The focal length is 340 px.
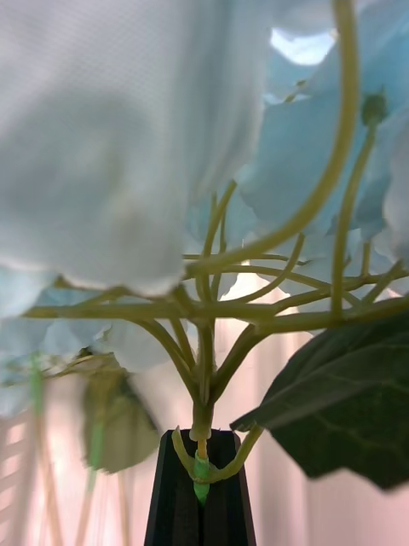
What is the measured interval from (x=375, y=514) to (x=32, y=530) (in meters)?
0.312

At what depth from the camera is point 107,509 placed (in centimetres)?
29.8

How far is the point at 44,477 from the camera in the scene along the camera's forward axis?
0.303 metres

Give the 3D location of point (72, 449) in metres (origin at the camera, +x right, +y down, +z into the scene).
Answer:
(-0.123, 0.165, 0.311)

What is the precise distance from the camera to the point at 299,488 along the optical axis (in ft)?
1.030

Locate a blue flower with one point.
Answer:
(256, 171)

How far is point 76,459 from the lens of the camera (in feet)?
1.013

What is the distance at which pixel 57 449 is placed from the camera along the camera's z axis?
0.311 metres

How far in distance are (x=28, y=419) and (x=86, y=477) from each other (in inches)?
3.02

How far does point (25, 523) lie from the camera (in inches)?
11.55

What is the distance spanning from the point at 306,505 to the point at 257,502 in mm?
46

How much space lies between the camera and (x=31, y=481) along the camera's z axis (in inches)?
11.88

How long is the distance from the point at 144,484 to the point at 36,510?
0.322 feet

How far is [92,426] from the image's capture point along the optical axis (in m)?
0.316

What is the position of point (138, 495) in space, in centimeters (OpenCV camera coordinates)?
(-5.8, 20.2, 30.2)
